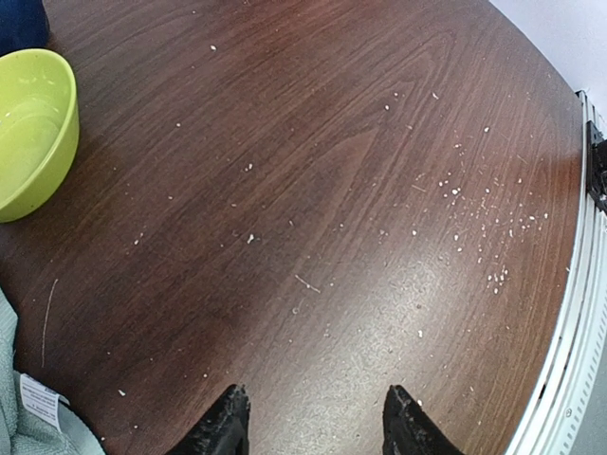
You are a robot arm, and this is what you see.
From where the picture was taken, the surface at 296,95 is about 22.6 cm away.
From where the picture was taken, the surface at 245,354 is about 17.2 cm away.
From where the picture was taken, the surface at 456,364 is about 21.0 cm away.
From where the picture was taken, the surface at 310,417 is about 17.3 cm away.
From where the picture was taken, the surface at 521,250 is about 26.0 cm away.
From where the picture was taken, the surface at 502,91 is about 32.2 cm away.
Relative to the camera, the surface at 155,428 sits at a depth of 14.5 cm.
The estimated distance from the surface at 502,91 to the surface at 296,95 is 27.7 cm.
